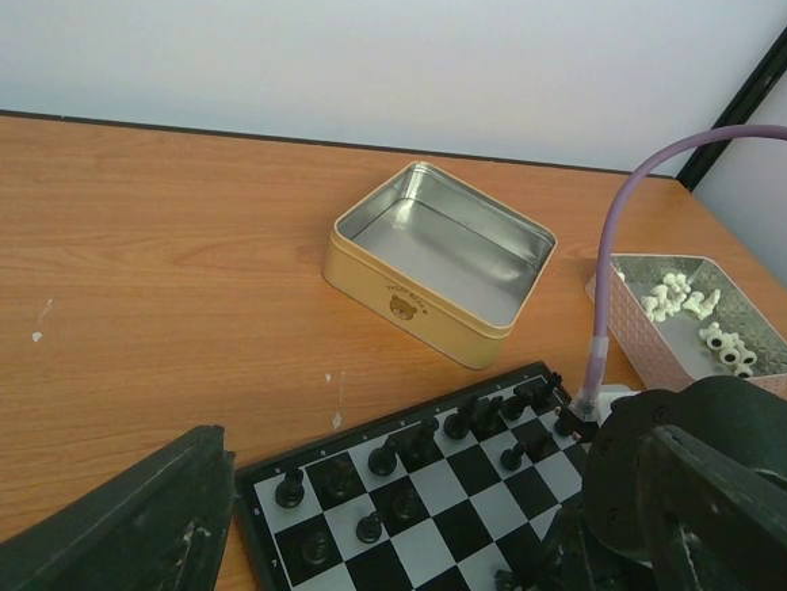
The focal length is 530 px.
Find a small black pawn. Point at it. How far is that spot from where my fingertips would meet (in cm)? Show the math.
Where the fingertips would meet: pixel (436, 461), depth ~ 9.5 cm
Small black pawn: pixel (290, 490), depth ~ 31.8 cm
Ahead = object depth - fingertip depth = 31.8 - 9.5 = 22.3 cm
Right of the fingertips ~ -8.5 cm
Down from the fingertips ~ 9.9 cm
Straight-line distance = sqrt(ahead**2 + right**2 + down**2) = sqrt(22.3**2 + (-8.5)**2 + 9.9**2) = 25.8 cm
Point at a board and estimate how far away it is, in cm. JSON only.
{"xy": [482, 519], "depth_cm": 35.4}
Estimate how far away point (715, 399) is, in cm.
16.4
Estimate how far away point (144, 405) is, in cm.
35.8
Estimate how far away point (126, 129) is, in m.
0.570
